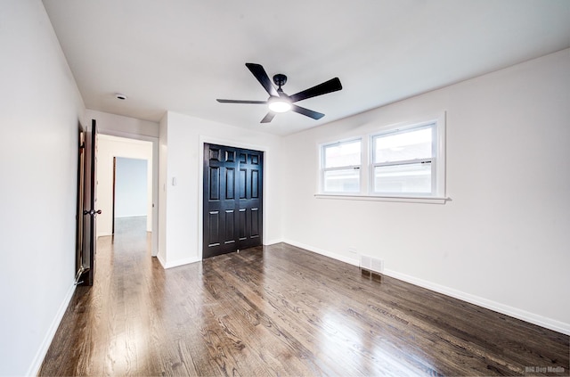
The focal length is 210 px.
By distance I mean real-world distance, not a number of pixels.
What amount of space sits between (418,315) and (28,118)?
351cm

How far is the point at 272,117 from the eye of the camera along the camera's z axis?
2.74m

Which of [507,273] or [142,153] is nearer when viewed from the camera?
[507,273]

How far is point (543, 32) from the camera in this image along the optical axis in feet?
5.60

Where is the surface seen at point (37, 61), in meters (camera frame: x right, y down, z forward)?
(-1.68, -0.86, 1.45)

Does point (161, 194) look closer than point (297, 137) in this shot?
Yes

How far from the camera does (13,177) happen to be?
1.19 metres

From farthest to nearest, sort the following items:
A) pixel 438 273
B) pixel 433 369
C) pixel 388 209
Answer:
pixel 388 209 → pixel 438 273 → pixel 433 369

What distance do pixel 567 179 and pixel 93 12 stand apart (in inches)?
160

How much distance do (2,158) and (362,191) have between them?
3.57 m

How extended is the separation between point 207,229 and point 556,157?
4392 mm

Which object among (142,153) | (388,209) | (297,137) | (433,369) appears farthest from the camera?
(142,153)

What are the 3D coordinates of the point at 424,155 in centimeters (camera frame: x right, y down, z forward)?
(185, -44, 284)

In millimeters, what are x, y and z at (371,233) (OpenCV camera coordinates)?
(1335, 698, 3279)

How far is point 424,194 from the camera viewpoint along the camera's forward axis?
2.80m

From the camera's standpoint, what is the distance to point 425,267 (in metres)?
2.73

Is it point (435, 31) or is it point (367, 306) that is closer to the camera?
point (435, 31)

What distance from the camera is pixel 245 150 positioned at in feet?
14.1

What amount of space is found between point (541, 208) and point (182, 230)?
439 centimetres

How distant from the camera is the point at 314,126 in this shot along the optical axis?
4.14m

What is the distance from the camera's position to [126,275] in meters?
3.00

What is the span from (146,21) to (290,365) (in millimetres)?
2727

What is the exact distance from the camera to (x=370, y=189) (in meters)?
3.35
